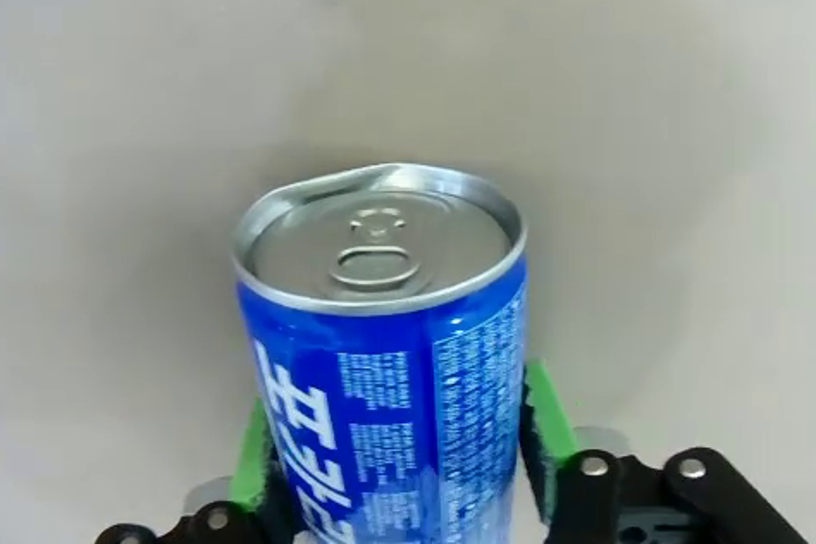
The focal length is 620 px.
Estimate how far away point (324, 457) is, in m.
0.107
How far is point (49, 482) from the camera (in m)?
0.178
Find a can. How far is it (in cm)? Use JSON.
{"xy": [383, 274], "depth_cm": 9.9}
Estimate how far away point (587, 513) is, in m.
0.094
